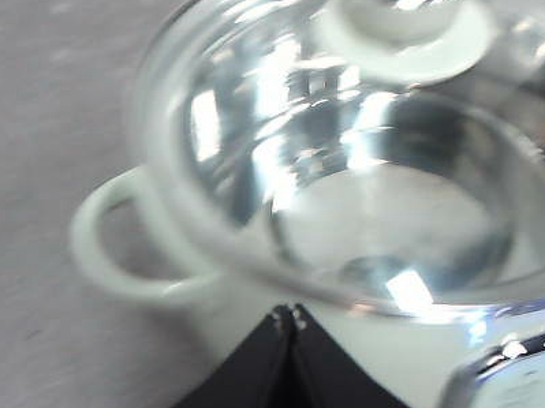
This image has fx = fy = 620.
- distance camera the lid at (415, 145)
Roughly is fine.
- 376 millimeters.
- In terms of distance to the camera, which is greater: point (267, 365) or the steamer at (388, 356)?
- The steamer at (388, 356).
- Which one's nearer, point (150, 85) or point (60, 307)?
- Point (150, 85).
- How far does the steamer at (388, 356) sit from point (60, 307)? Roughly is fine.
- 235 millimeters.
